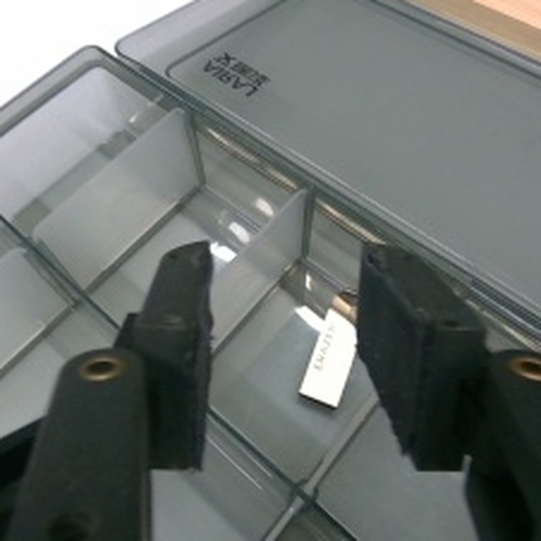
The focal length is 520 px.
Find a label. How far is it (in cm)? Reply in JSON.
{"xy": [329, 369], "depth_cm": 15.9}
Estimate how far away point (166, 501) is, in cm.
14.7
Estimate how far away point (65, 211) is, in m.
0.148
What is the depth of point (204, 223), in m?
0.191
